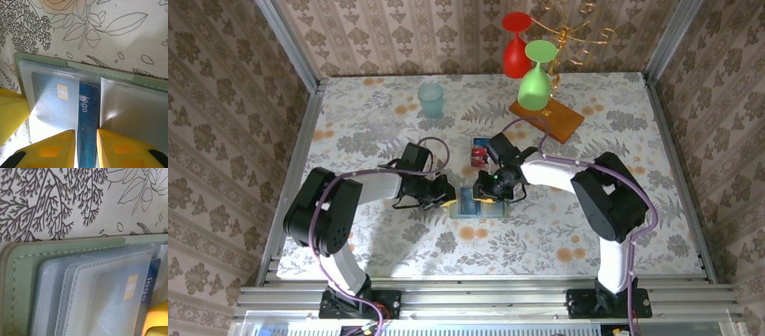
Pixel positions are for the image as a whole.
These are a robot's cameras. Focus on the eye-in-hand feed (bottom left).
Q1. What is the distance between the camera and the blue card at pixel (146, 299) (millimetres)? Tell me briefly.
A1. Roughly 134 millimetres from the viewpoint.

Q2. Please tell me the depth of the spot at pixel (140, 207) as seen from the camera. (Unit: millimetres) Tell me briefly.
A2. 121 millimetres from the camera.

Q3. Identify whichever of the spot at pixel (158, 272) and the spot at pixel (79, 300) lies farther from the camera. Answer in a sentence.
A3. The farther one is the spot at pixel (158, 272).

